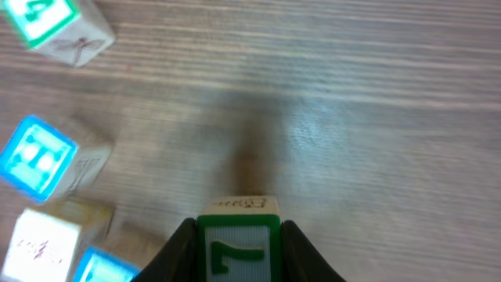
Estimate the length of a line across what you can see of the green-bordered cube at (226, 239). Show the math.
Actual size: about 2.5 cm
Endpoints: (198, 239), (280, 239)
Size in the image = 280 - 198 = 82 px
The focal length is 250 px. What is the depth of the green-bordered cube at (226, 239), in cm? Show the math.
Distance from the camera = focal length * actual size / size in the image = 250 * 2.5 / 82 = 7.6 cm
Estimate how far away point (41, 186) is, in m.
0.118
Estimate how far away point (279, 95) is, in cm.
14.2
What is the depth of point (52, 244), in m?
0.119
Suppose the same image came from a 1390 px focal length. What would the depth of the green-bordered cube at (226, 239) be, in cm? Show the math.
Distance from the camera = focal length * actual size / size in the image = 1390 * 2.5 / 82 = 42.4 cm
